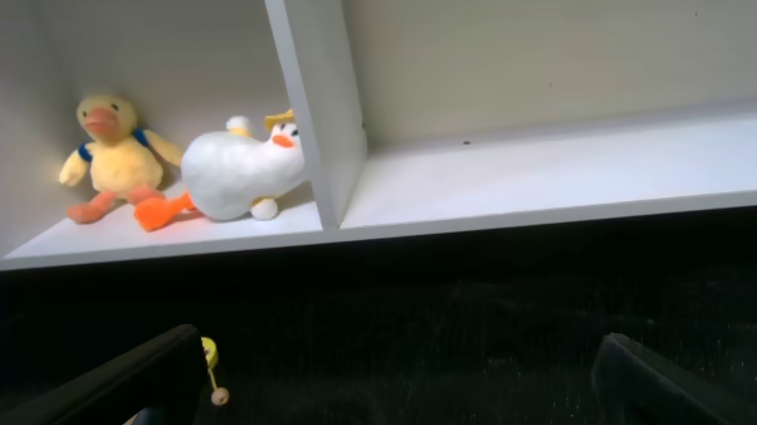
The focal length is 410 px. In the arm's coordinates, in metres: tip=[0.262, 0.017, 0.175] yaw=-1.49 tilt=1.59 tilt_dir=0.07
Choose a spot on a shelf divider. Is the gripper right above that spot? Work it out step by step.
Shelf divider: at (314, 99)
Going straight down, the gripper lands: below the picture
Error right in the picture ≈ -0.061 m
Error up in the picture ≈ 0.220 m
Picture right, in the arm's axes = (cos(yaw), sin(yaw)) = (cos(-1.49), sin(-1.49)) = (0.081, -0.997)
Picture up, in the arm's axes = (-sin(yaw), cos(yaw)) = (0.997, 0.081)
Move = error right × picture right + error up × picture up = -0.061 × (0.081, -0.997) + 0.220 × (0.997, 0.081) = (0.214, 0.079) m
Target = tip + move = (0.262, 0.017) + (0.214, 0.079) = (0.476, 0.096) m
Length of the move = √(0.214² + 0.079²) = 0.228 m
Lined up (within 0.02 m)? 0.228 ≥ 0.02, so no
